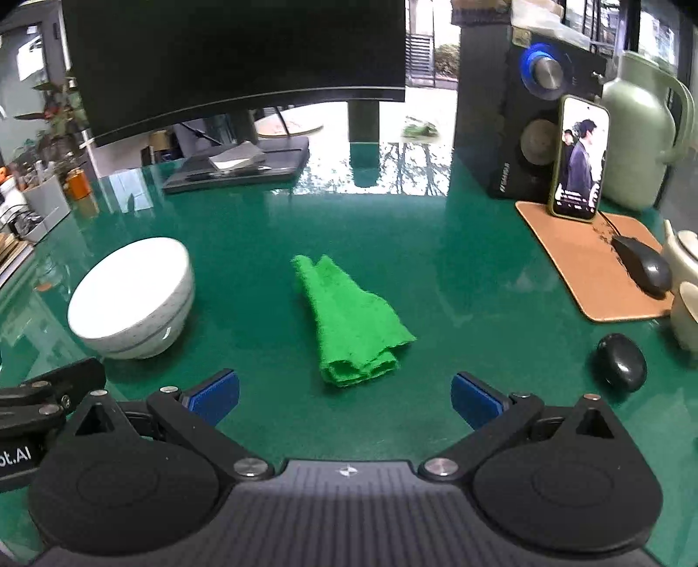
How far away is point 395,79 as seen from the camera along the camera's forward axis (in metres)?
0.349

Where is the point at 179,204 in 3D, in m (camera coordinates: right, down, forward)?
(-0.237, -0.130, 0.407)

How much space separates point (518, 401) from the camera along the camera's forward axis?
8.2cm

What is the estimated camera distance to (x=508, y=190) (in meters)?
0.369

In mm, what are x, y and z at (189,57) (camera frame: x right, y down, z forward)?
(-219, -332, 322)

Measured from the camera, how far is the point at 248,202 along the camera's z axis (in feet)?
1.285

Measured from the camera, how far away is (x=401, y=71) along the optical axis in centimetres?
34.0

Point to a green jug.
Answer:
(639, 131)

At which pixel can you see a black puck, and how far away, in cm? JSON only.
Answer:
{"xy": [620, 360], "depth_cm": 17.0}

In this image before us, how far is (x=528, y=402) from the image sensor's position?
8.1 centimetres

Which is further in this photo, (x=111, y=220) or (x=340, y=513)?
(x=111, y=220)

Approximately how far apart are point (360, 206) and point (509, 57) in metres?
0.256

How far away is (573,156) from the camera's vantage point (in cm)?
29.8

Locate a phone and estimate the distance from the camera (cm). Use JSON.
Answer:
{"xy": [578, 159], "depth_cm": 29.8}

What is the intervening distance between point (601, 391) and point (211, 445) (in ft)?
0.835

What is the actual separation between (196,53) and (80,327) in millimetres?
387

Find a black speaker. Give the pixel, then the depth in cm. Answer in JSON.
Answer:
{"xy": [524, 114], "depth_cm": 30.0}

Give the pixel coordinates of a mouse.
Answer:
(641, 266)

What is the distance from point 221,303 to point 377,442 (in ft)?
0.562

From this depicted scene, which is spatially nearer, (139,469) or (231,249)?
(139,469)

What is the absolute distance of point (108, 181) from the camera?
54.3 centimetres

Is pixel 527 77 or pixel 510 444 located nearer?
pixel 510 444

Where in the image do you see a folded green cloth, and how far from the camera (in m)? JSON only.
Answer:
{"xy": [351, 321], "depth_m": 0.207}
